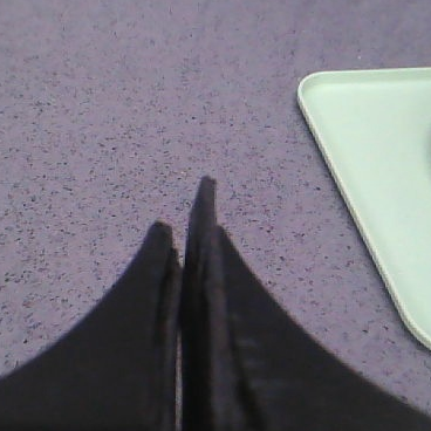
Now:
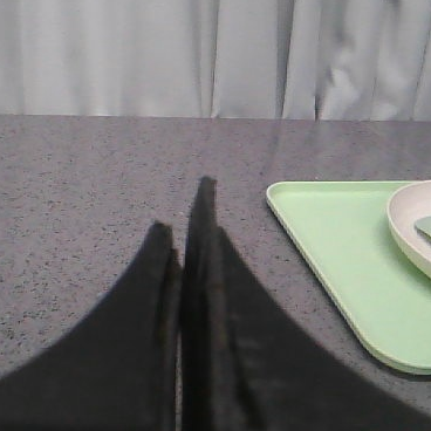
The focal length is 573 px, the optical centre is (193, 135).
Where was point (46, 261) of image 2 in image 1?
[32, 196]
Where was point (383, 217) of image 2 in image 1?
out of view
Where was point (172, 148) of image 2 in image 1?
[186, 12]
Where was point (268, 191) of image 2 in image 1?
[300, 87]
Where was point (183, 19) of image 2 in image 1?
out of view
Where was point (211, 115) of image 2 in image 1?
out of view
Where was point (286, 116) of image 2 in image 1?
out of view
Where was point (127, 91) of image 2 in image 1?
out of view
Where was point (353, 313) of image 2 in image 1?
[393, 272]
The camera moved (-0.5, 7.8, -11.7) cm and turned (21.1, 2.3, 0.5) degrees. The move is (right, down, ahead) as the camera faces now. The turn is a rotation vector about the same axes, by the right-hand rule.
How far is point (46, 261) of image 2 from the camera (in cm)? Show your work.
In image 1: (32, 196)
Lens distortion: small
Without the rotation = (32, 196) rotated by (-21.1, -2.3, -0.5) degrees = (-13, 434)
Shift in y = 434 − 261 = 173 px
Pixels from centre = 434 − 135 = 299 px
Depth = (focal length × move down − pixels from centre × move ahead) ÷ shift = (573 × 7.8 − 299 × (-11.7)) ÷ 173 = (4469.4 − (-3498.3)) ÷ 173 = 7967.7 ÷ 173 = 46.1 cm
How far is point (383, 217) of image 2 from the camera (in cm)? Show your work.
In image 1: out of view, so can't triangulate
Estimated depth ≈ 58.0 cm
